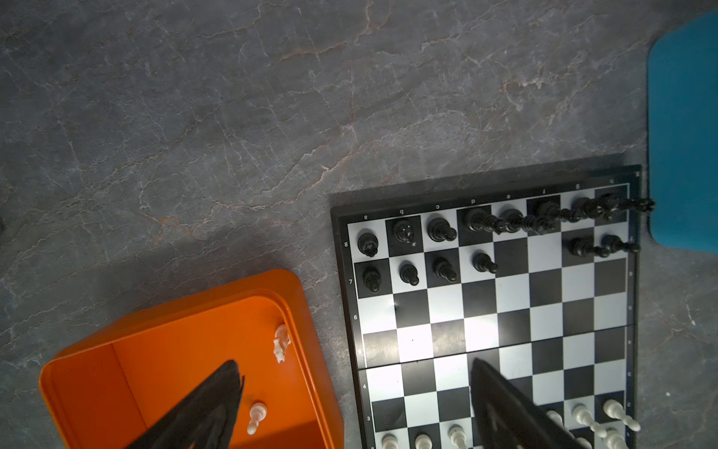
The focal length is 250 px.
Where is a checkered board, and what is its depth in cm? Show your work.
Pixel: (542, 318)
Opposite edges: (344, 307), (634, 307)
Span in the image = 634 - 344 = 290 px
Actual span ≈ 27.8 cm
Depth = focal length · actual span / span in the image = 250 · 27.8 / 290 = 24.0 cm
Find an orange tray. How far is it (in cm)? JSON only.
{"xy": [116, 381], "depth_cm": 22.9}
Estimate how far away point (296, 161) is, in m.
0.225
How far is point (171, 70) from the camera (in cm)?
21.1
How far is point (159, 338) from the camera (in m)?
0.236
